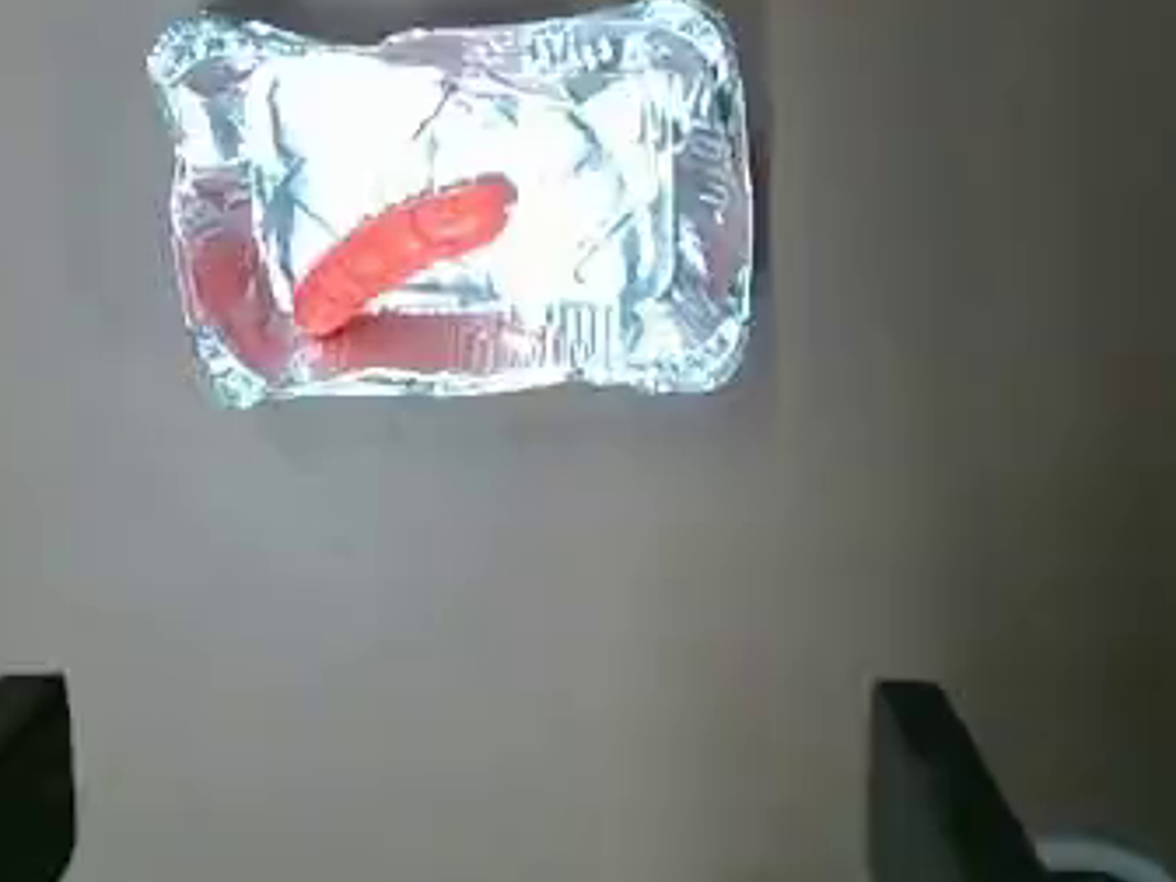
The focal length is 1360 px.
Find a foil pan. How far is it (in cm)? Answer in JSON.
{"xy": [603, 197], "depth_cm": 55.8}
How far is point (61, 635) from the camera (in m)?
0.61
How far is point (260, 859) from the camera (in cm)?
62.9
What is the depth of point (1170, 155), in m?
0.56
